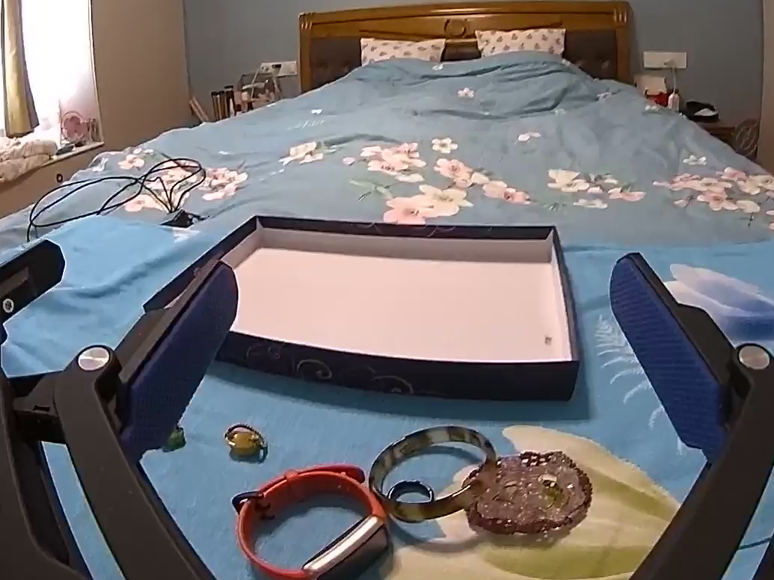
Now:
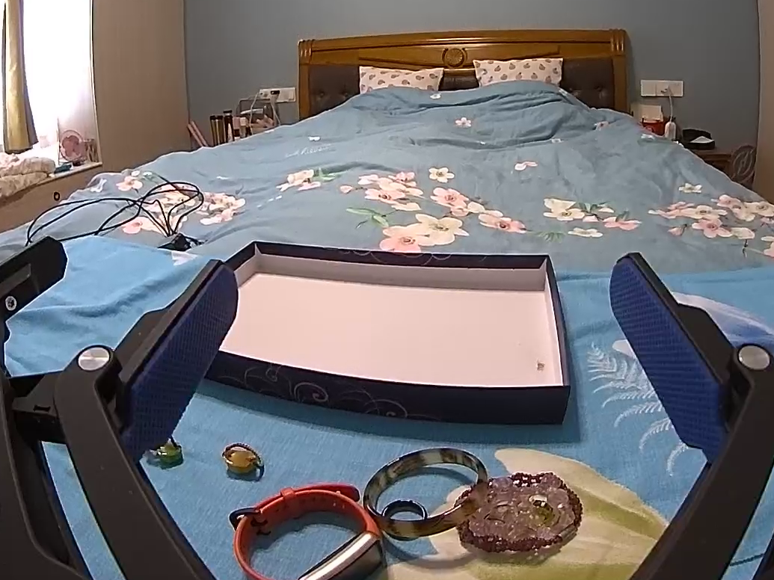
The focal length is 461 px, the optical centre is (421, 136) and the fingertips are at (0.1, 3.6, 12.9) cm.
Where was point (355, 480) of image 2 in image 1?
[360, 461]
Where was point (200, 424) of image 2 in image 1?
[202, 405]
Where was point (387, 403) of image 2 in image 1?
[392, 380]
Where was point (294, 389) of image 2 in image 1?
[297, 367]
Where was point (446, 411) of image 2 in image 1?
[452, 387]
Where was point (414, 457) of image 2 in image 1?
[420, 436]
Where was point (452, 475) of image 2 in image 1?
[459, 454]
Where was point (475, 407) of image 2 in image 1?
[482, 383]
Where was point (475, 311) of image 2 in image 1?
[481, 283]
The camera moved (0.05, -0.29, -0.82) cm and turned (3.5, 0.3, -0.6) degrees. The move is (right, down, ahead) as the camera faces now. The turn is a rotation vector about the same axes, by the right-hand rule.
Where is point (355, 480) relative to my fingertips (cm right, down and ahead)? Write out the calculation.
Same point in image 1: (360, 461)
Lens distortion: too large to triangulate
Depth ≈ 19.1 cm
Right of the camera ≈ -3.5 cm
Down from the camera ≈ 18.2 cm
Offset = (right, down, depth) - fingertips = (-3.5, 18.2, 19.1) - (0.1, 3.6, 12.9) = (-3.6, 14.6, 6.2) cm
Would the fingertips close on that exact spot? no
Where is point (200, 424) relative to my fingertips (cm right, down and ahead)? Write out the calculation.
Same point in image 1: (202, 405)
Lens distortion: too large to triangulate
Depth ≈ 22.1 cm
Right of the camera ≈ -13.8 cm
Down from the camera ≈ 18.0 cm
Offset = (right, down, depth) - fingertips = (-13.8, 18.0, 22.1) - (0.1, 3.6, 12.9) = (-13.9, 14.4, 9.2) cm
Would the fingertips close on that exact spot? no
